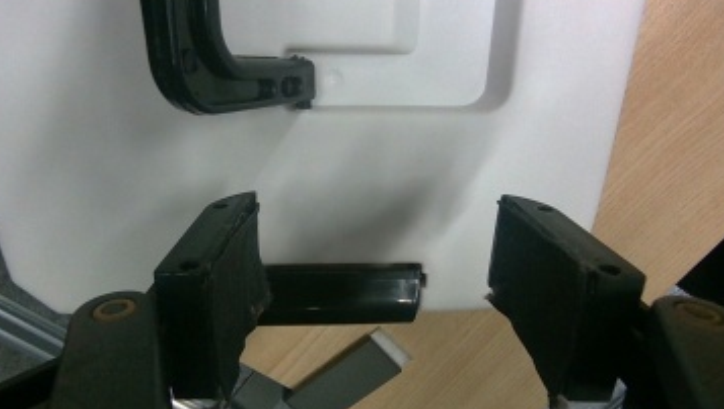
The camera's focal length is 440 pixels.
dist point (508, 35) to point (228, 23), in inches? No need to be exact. ~3 inches
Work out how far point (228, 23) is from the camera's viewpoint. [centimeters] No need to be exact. ~11 centimeters
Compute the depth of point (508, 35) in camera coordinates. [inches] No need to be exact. ~5 inches
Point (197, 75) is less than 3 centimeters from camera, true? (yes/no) no
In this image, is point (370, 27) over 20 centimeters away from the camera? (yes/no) no
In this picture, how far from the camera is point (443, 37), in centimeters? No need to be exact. ~12 centimeters
